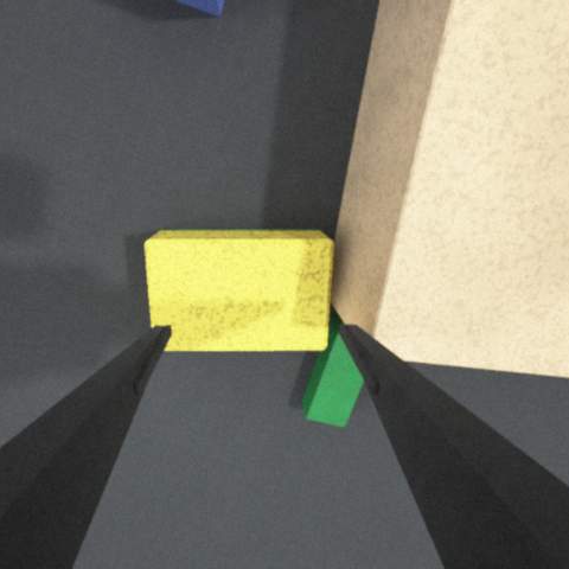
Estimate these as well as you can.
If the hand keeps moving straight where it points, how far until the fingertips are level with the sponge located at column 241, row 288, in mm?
38

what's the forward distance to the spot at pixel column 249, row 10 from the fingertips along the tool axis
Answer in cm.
7.2

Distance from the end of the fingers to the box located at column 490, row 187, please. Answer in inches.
3.8

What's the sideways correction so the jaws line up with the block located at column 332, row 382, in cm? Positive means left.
-4.6

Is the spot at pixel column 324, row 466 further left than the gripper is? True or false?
False

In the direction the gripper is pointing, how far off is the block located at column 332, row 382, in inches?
2.3

